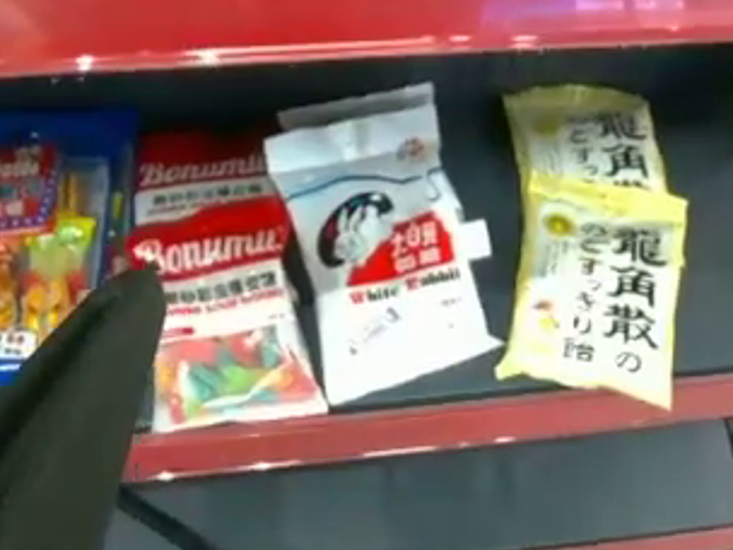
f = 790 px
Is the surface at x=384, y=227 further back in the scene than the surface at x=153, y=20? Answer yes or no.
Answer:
yes
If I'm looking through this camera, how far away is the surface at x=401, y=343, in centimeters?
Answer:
about 59.5 cm
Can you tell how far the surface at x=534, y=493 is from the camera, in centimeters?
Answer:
about 93.7 cm
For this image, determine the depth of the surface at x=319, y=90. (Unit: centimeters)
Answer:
about 70.0 cm
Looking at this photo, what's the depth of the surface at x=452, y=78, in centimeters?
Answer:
about 71.2 cm
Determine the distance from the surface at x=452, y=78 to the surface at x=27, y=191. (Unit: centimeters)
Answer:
about 36.3 cm
